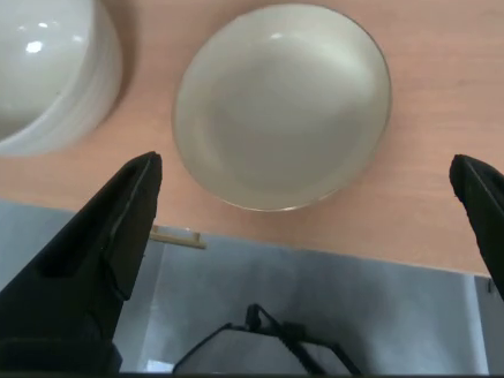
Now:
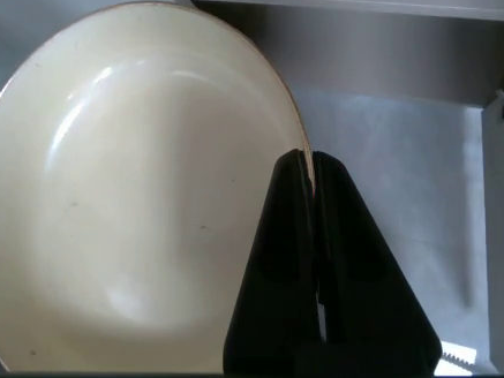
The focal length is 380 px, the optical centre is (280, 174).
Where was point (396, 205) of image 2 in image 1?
[416, 335]
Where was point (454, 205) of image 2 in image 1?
[465, 335]
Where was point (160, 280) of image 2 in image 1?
out of view
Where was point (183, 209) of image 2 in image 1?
out of view
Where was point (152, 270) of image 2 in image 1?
out of view
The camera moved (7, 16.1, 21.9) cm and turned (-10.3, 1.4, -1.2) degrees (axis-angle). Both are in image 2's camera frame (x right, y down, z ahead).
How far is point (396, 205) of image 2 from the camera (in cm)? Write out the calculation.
In image 1: (416, 335)
Lens distortion: small
With the camera's turn undone = (416, 335) rotated by (10.3, -1.4, 1.2) degrees = (396, 261)
Parallax in y = 261 - 205 = 56 px
Pixels from centre = 261 - 174 = 87 px
Depth = (focal length · move down - pixels from centre · move ahead) / parallax = (380 · 16.1 - 87 · 21.9) / 56 = (6118 - 1905.3) / 56 = 4212.7 / 56 = 75.2 cm
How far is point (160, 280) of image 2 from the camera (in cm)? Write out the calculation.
In image 1: out of view, so can't triangulate
Depth by eye ≈ 15.6 cm
